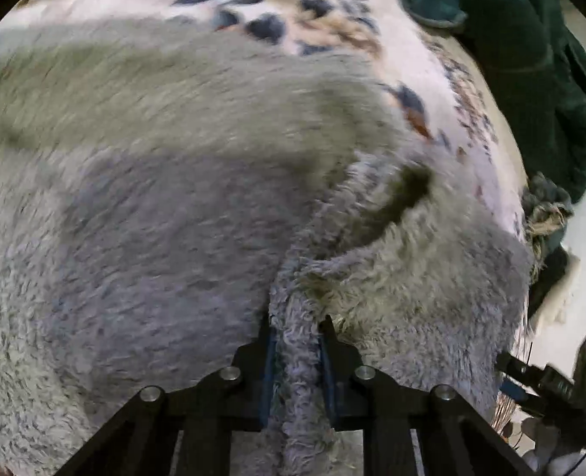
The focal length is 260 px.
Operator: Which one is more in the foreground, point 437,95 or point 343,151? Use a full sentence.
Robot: Of point 437,95 and point 343,151, the lower depth value goes to point 343,151.
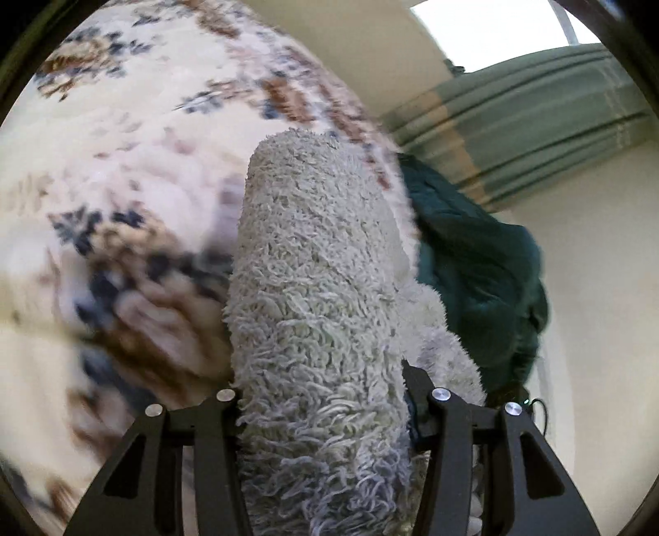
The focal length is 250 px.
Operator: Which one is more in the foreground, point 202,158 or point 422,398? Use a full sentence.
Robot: Of point 202,158 and point 422,398, the lower depth value goes to point 422,398.
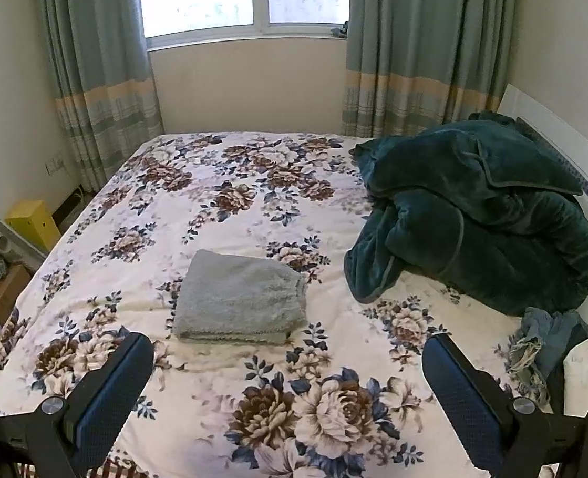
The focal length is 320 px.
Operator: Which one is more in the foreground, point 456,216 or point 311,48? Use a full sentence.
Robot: Of point 456,216 and point 311,48, the lower depth value goes to point 456,216.
